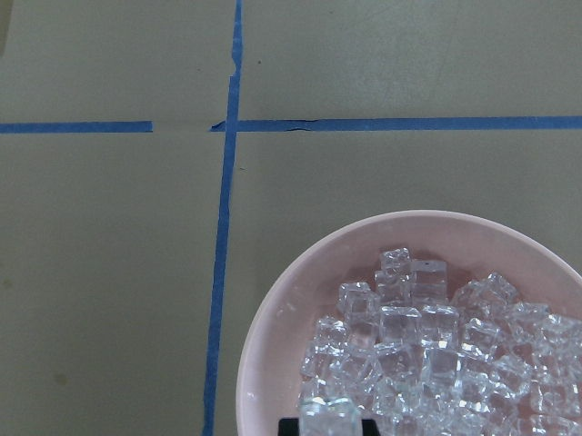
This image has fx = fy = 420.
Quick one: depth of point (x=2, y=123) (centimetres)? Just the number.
39.7
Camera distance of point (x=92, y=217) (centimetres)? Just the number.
36.8
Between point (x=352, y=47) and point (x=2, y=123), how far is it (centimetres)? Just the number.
33.3
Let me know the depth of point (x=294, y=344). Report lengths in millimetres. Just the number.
280
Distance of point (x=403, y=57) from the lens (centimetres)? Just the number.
34.9
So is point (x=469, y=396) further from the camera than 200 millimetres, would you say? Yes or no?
Yes
